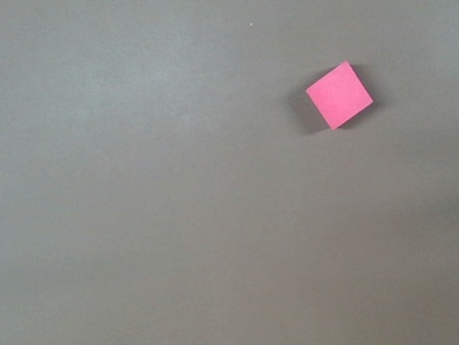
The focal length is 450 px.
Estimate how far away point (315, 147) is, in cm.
60.8
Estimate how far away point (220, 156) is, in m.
0.619
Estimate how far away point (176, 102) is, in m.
0.605
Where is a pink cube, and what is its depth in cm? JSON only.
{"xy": [340, 94], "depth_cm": 53.9}
